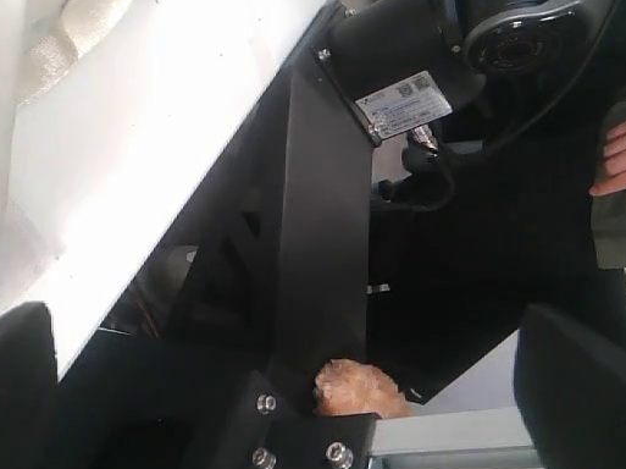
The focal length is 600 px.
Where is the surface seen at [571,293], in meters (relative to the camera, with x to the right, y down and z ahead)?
(0.337, 0.075, 0.818)

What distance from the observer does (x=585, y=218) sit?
0.78 meters

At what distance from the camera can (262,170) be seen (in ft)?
1.18

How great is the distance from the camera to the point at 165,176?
0.29m

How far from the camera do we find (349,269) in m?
0.38

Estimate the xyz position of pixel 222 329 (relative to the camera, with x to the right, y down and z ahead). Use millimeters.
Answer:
(-48, 50, 323)

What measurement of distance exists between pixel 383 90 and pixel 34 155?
0.26 m

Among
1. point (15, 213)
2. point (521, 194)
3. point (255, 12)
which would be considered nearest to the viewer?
point (15, 213)

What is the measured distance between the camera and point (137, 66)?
29.0 centimetres

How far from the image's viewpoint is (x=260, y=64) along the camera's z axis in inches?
14.74

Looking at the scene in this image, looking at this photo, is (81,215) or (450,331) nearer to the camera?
(81,215)

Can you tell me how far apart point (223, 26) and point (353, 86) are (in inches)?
4.35

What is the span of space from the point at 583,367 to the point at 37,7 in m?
0.20

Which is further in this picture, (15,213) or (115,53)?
(115,53)

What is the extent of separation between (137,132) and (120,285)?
7.4 centimetres

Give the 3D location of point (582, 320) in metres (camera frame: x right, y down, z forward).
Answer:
(0.350, 0.110, 0.819)

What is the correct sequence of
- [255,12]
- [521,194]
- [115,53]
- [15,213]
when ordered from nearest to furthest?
[15,213] < [115,53] < [255,12] < [521,194]

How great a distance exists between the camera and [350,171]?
415 millimetres

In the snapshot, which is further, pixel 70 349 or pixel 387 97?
pixel 387 97

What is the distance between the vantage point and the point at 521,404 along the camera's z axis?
0.405 feet

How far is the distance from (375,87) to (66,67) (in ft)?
0.76

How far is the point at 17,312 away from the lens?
10.8 centimetres
